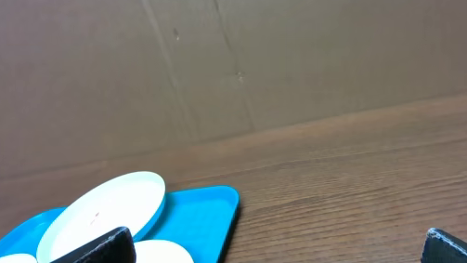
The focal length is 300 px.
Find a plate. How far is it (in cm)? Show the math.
Position in the image: (123, 203)
Edges: (46, 230), (163, 198)
Size in pixels = √((163 − 46)² + (230 − 198)²) = 121 px
Physical size ≈ 18.4 cm
Depth = focal length × physical size ÷ size in pixels = 300 × 18.4 ÷ 121 = 45.6 cm
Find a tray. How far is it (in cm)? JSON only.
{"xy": [196, 222], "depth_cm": 42.2}
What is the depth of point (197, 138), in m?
0.697
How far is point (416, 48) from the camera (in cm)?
55.7
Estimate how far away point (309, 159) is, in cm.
50.3
